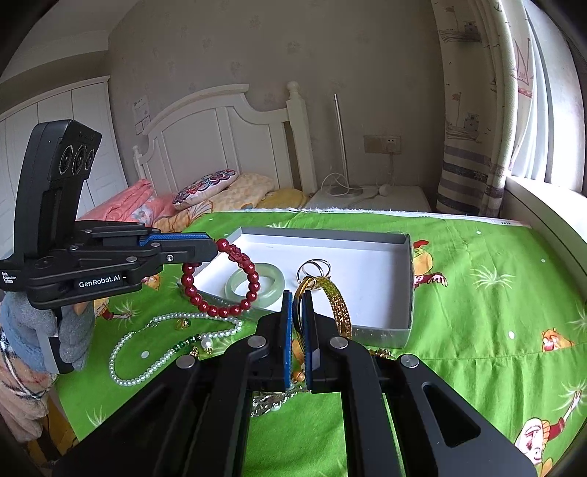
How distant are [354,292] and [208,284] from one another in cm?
20.9

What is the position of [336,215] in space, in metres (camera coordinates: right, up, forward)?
(0.084, 0.054, 0.445)

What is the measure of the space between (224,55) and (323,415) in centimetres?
149.0

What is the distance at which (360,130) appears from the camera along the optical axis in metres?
0.932

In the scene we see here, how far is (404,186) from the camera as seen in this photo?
96.0 centimetres

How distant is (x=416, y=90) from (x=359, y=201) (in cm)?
60.1

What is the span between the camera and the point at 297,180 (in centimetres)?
115.2

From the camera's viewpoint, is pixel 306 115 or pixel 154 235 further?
pixel 306 115

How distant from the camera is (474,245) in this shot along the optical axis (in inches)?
11.03

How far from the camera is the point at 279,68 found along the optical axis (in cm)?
88.4

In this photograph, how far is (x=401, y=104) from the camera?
791 mm

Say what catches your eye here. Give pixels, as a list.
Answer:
- flat gold mesh bracelet (335,304)
- dark red bead bracelet (220,283)

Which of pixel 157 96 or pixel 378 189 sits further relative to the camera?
pixel 157 96

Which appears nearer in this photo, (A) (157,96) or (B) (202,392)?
(B) (202,392)

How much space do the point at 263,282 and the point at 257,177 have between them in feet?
3.109

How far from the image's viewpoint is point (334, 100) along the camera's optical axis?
0.838m

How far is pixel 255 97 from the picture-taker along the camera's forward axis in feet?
3.306

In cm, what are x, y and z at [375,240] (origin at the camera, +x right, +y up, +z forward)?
(11.8, 0.3, 31.6)
